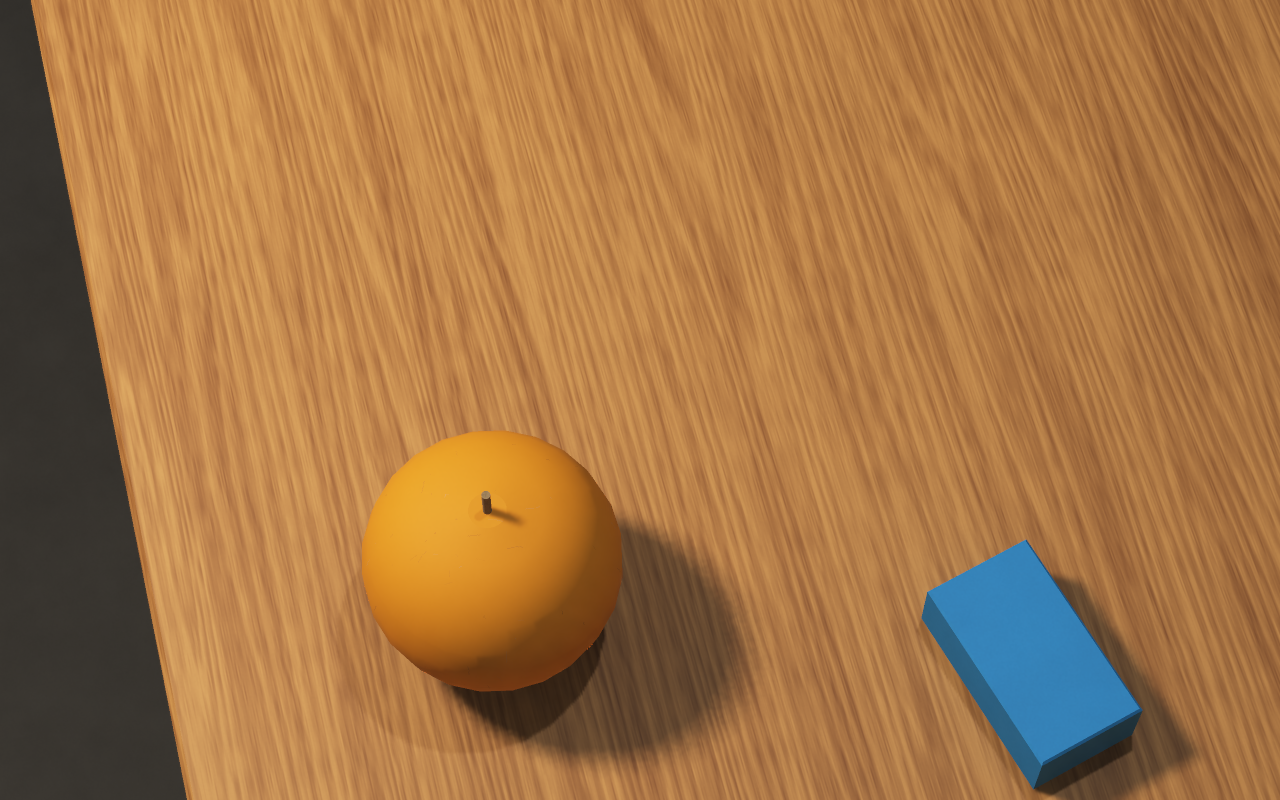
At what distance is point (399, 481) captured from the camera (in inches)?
32.74

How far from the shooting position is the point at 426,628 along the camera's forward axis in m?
0.82

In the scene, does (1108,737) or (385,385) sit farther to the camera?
(385,385)

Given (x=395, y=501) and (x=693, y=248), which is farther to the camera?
(x=693, y=248)

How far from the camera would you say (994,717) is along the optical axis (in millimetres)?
852

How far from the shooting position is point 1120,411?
906 mm

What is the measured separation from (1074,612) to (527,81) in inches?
10.08

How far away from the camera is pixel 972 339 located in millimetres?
917

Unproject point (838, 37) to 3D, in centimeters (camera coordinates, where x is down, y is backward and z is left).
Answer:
(-11.9, -96.8, -6.5)

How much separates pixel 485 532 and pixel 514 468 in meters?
0.02

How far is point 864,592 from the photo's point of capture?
0.88 metres

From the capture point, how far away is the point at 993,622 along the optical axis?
851mm

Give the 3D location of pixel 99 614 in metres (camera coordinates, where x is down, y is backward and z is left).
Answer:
(0.116, -1.588, 0.292)

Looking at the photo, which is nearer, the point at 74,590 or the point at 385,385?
the point at 385,385

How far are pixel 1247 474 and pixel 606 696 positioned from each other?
208 millimetres

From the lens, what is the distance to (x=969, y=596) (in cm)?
85.5

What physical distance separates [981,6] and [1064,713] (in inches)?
10.17
